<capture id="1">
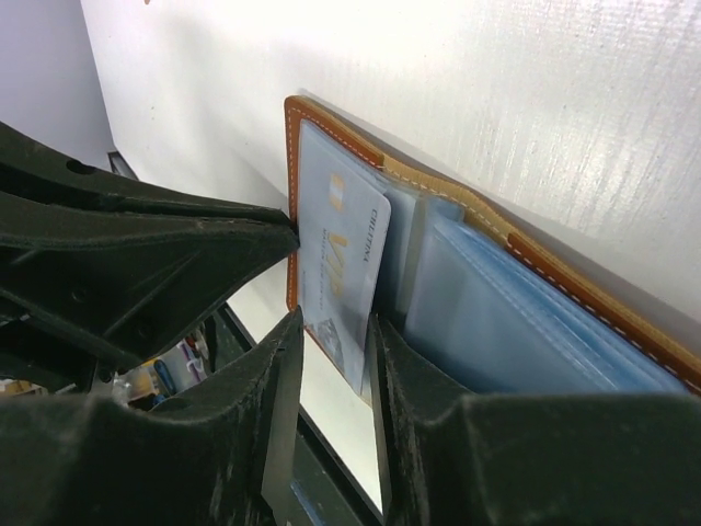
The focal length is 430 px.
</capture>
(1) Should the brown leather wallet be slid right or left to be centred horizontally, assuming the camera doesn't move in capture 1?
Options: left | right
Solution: left
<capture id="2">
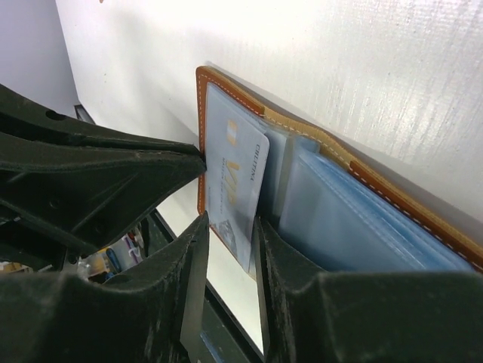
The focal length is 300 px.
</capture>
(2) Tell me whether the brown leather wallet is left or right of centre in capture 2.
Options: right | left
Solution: right
